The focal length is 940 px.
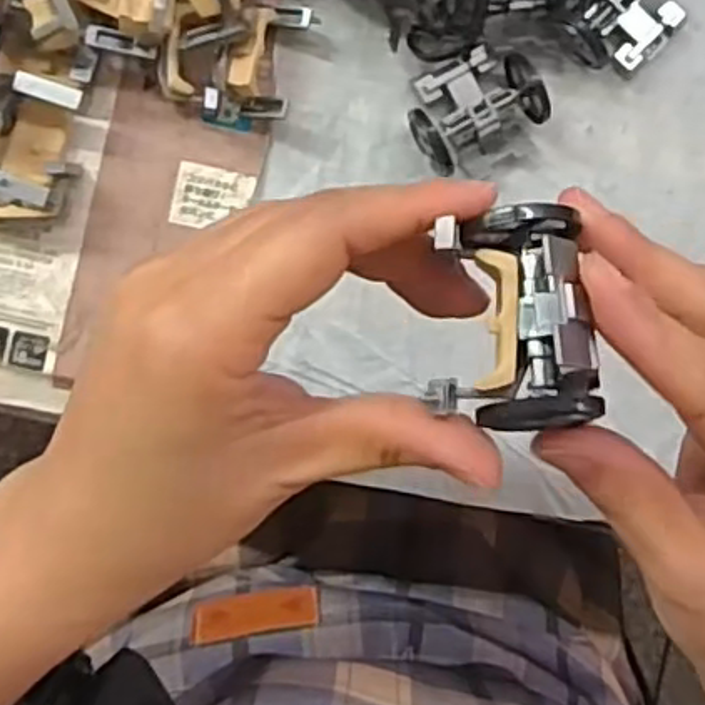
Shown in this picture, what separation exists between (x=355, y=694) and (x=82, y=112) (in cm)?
22.2

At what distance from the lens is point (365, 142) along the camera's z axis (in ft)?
1.163

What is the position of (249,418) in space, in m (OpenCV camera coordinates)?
(-0.022, 0.014, 0.207)

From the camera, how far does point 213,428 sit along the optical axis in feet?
0.670

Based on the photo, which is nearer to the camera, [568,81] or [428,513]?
[568,81]

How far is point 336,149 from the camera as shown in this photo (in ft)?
1.161

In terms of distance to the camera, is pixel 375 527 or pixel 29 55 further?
pixel 375 527

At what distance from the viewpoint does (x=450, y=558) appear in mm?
471

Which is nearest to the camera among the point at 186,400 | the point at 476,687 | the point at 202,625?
the point at 186,400

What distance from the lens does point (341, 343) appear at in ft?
1.178

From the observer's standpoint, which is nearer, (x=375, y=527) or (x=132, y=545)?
(x=132, y=545)

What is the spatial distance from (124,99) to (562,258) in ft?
0.716

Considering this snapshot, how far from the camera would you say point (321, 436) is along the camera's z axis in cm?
21.2

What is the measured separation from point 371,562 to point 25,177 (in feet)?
0.818

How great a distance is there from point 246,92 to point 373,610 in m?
0.223

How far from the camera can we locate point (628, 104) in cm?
35.7

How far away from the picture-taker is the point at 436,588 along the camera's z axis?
47.3 cm

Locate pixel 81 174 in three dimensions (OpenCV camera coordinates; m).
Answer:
(-0.099, -0.066, 0.349)

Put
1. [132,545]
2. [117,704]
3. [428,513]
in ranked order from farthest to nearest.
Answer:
[428,513] > [117,704] > [132,545]

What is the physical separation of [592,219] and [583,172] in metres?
0.154

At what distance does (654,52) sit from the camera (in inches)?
13.67

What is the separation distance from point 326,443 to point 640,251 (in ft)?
0.277

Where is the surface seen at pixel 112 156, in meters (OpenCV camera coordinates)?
(-0.088, -0.073, 0.351)
